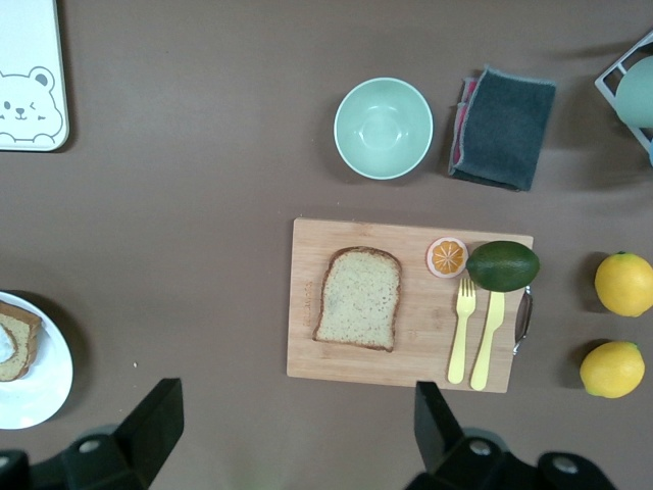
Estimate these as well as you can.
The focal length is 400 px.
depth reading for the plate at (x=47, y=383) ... 60.0 centimeters
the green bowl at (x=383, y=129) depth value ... 51.7 centimeters
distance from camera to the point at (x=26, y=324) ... 55.6 centimeters
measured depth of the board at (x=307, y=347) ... 57.9 centimeters
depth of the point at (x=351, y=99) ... 48.2 centimeters
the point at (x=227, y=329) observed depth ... 59.3 centimeters
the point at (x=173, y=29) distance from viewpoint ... 51.7 centimeters
